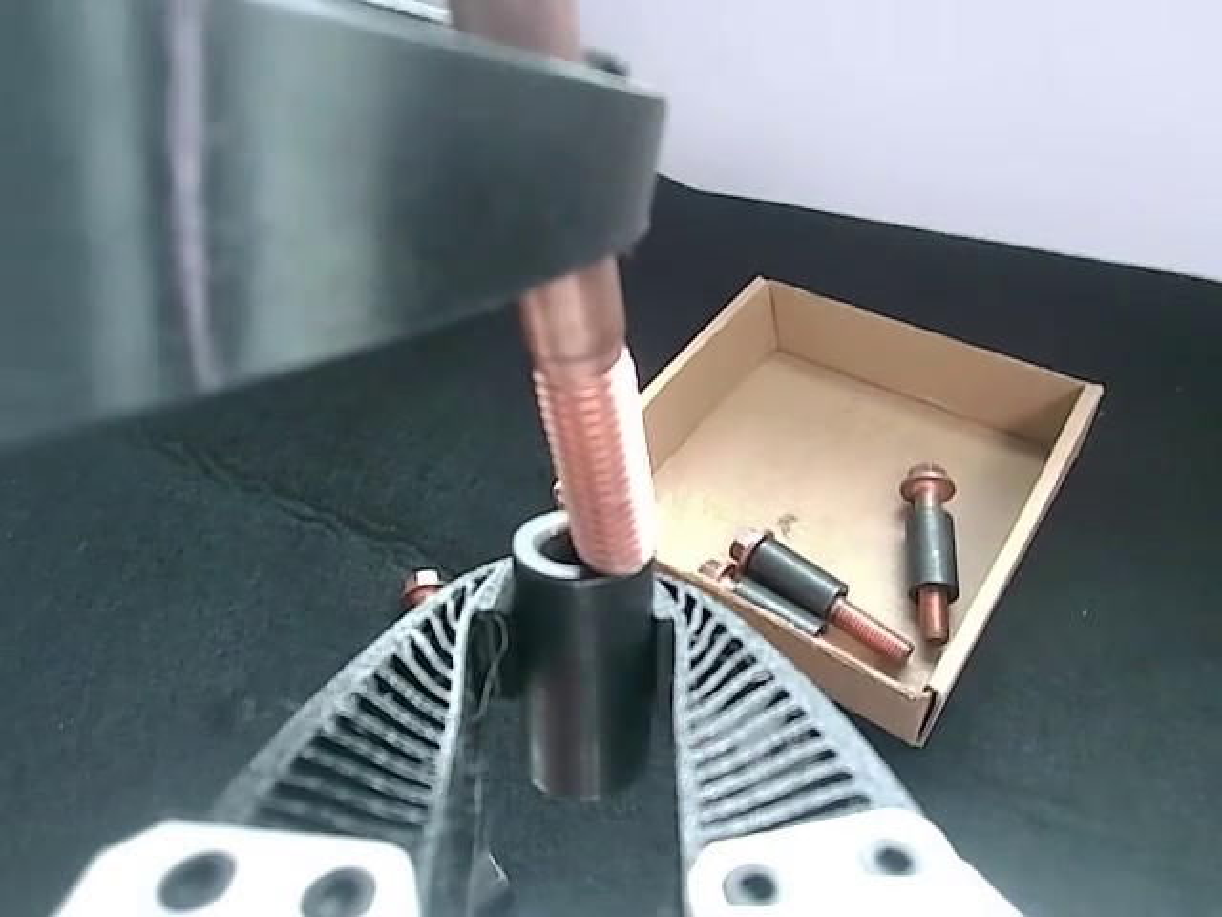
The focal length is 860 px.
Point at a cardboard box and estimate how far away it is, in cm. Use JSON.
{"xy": [791, 419], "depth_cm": 39.8}
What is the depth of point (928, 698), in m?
0.271
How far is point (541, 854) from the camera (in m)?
0.292
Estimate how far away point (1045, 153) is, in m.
0.419
